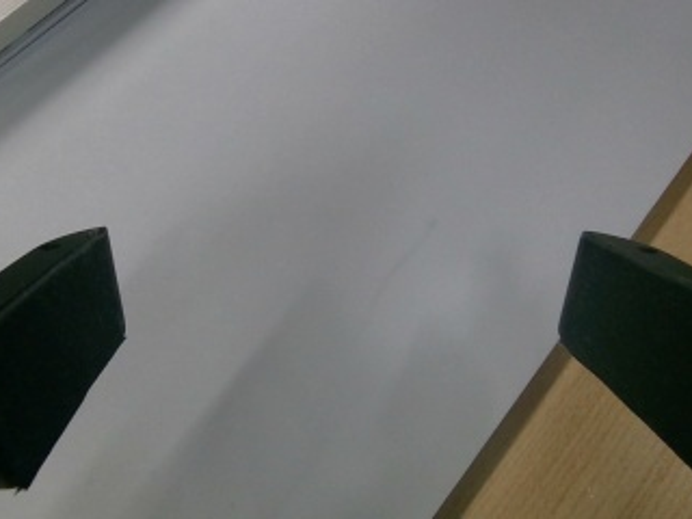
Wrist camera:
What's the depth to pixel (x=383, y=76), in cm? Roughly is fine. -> 17 centimetres
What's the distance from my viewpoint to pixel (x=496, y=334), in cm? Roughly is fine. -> 13 centimetres
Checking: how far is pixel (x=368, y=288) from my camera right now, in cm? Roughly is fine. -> 14 centimetres
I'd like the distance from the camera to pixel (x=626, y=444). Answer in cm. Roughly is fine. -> 13 centimetres
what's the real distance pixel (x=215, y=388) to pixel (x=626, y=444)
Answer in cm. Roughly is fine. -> 11 centimetres
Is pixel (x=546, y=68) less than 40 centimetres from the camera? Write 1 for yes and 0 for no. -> 1
